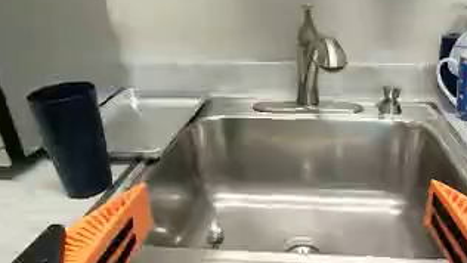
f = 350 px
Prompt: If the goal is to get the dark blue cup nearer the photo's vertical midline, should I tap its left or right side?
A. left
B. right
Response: A

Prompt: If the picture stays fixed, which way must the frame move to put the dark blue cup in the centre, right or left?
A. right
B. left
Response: B

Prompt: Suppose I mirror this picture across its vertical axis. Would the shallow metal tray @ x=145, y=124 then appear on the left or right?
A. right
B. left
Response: A

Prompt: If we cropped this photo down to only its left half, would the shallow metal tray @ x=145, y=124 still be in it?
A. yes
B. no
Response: A

